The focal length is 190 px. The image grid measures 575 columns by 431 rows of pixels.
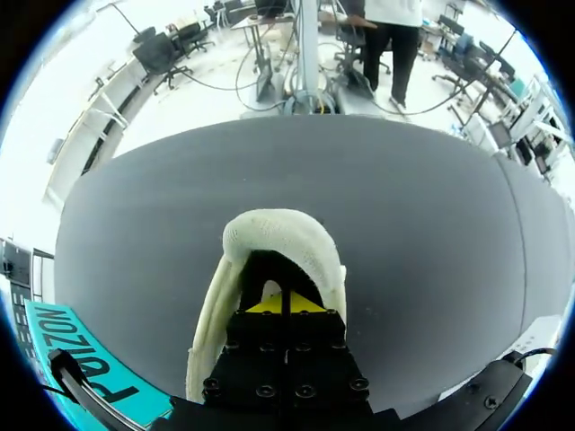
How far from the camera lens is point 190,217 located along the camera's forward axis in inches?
7.86

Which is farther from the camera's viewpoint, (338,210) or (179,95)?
(179,95)

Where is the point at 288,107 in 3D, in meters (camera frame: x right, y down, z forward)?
(0.001, -0.611, 0.889)

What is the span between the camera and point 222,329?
0.093 meters

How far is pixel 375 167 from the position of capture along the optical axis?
0.198 meters

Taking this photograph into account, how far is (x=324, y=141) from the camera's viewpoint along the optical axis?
217 millimetres

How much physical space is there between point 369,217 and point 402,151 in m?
0.114

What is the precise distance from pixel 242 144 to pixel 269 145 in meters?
0.039

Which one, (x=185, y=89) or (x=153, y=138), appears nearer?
(x=153, y=138)

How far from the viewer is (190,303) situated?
0.167 metres

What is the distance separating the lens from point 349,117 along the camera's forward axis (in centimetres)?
23.0

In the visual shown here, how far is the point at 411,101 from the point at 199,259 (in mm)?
2075

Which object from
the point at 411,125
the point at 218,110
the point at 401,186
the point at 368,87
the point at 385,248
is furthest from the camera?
the point at 218,110

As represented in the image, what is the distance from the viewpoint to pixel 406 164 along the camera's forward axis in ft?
0.645

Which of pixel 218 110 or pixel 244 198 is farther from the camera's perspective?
pixel 218 110

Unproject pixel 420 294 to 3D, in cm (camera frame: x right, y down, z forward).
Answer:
(13.3, 7.5, 14.7)

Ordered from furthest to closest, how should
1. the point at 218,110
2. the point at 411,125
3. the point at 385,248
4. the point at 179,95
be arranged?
the point at 179,95 > the point at 218,110 > the point at 411,125 > the point at 385,248

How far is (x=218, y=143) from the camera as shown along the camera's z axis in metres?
0.234

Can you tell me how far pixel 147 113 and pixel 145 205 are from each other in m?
2.535

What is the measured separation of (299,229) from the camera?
0.268 feet

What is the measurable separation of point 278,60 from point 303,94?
1391 mm

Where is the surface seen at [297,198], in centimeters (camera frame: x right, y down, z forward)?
(0.9, -2.3, 19.4)

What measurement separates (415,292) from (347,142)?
189mm
